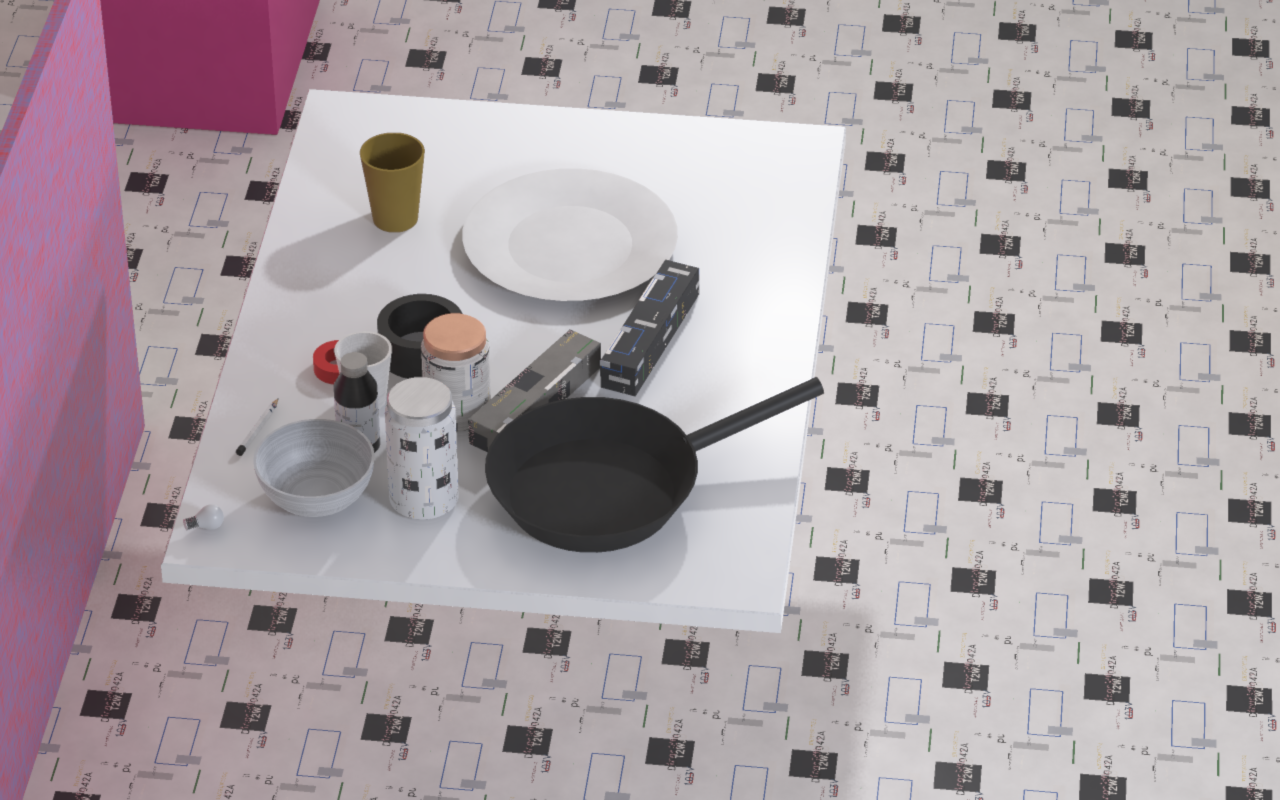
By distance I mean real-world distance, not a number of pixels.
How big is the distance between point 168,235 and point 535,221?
1123 millimetres

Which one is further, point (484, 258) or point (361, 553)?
point (484, 258)

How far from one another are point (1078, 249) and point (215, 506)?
1807 millimetres

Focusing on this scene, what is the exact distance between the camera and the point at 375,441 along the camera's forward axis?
454.7 centimetres

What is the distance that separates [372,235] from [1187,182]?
1.58 metres

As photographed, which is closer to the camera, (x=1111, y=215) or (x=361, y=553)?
(x=361, y=553)

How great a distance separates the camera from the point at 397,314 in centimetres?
468.9

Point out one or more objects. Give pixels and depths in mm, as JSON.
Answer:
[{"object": "bowl", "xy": [314, 466], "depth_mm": 4522}]

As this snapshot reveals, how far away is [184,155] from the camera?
5999 mm

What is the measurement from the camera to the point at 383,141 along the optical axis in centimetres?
485.5

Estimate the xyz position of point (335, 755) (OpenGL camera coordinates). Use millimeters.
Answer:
(-385, -450, -5034)

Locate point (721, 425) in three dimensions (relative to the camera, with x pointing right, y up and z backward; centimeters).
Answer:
(9.2, -2.9, -451.4)

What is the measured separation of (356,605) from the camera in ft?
17.21

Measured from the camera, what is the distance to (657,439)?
4541 millimetres

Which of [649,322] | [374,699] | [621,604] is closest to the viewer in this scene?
[621,604]

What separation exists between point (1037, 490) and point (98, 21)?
55.79 inches

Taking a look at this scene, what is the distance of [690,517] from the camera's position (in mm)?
4472

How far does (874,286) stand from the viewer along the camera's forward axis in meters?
5.76
